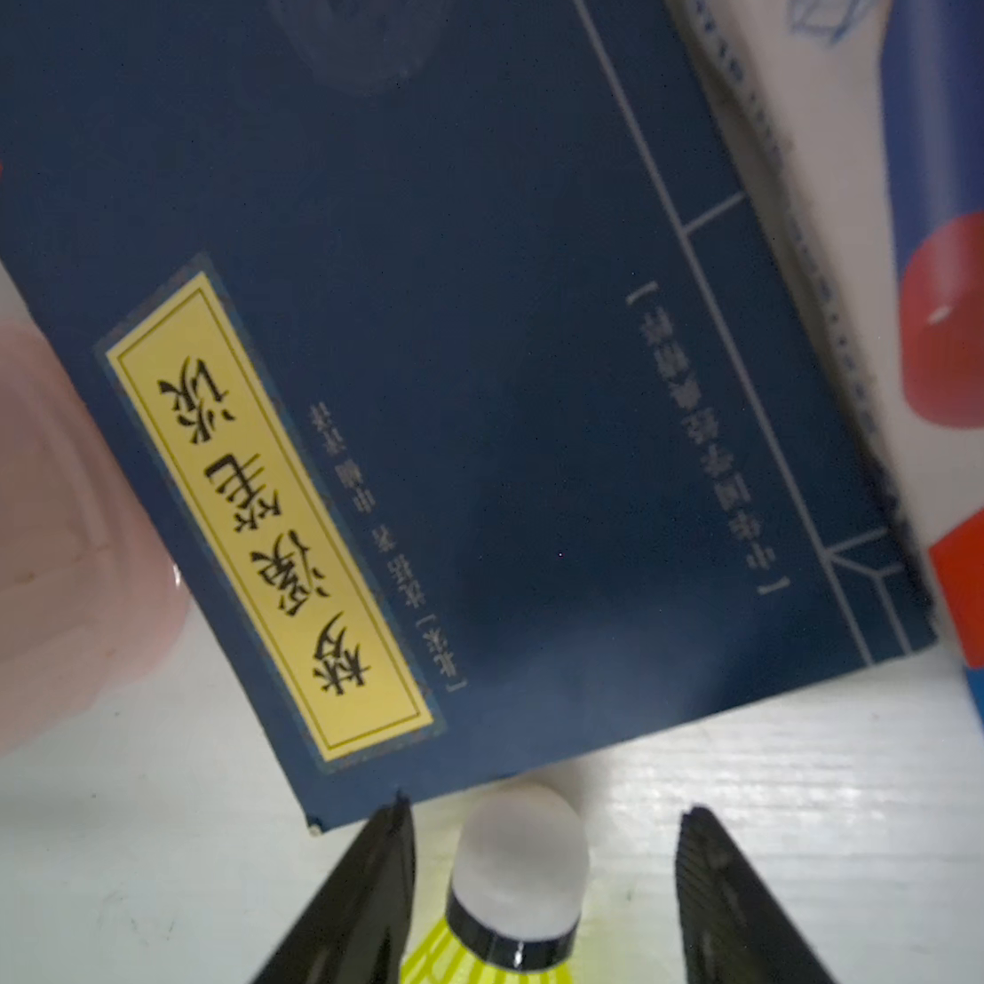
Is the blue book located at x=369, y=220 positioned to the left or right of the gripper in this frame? Left
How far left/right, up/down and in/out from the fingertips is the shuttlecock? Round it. Left 0.01 meters; down 0.04 meters; forward 0.00 meters
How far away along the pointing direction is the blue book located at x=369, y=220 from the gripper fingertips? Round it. Approximately 0.05 meters
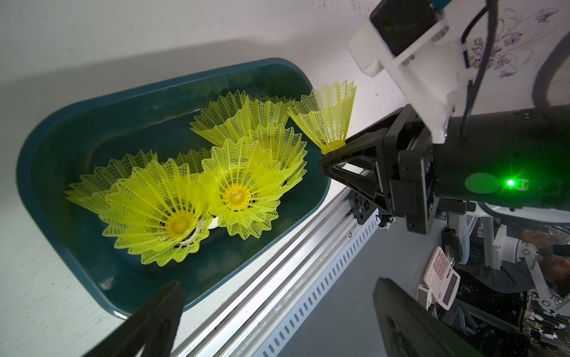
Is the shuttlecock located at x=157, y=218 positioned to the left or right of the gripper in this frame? Left
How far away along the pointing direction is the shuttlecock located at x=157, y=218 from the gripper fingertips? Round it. Approximately 0.07 meters
